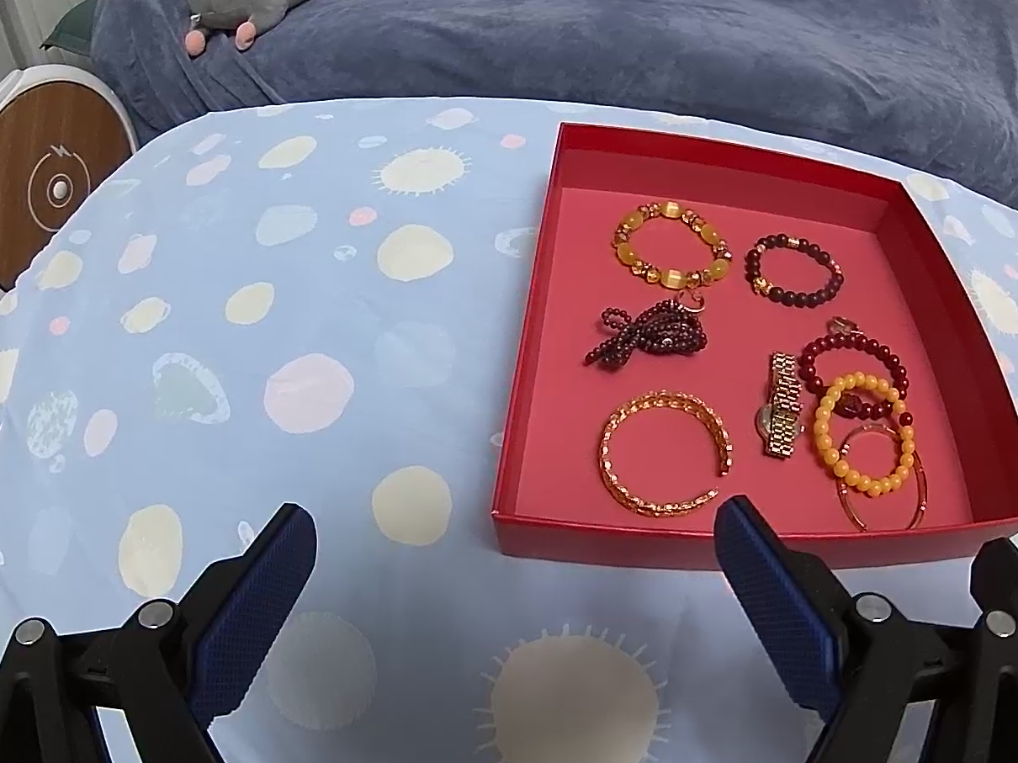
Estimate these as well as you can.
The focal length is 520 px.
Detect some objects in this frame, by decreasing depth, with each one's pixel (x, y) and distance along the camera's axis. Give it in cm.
1. gold bangle: [675, 280], 26.9 cm
2. dark bead bracelet: [760, 286], 26.6 cm
3. dark beaded necklace: [667, 327], 24.5 cm
4. gold bangle: [686, 403], 22.5 cm
5. dark bead bracelet: [850, 405], 21.5 cm
6. gold bangle: [777, 422], 21.2 cm
7. orange bead bracelet: [830, 456], 19.7 cm

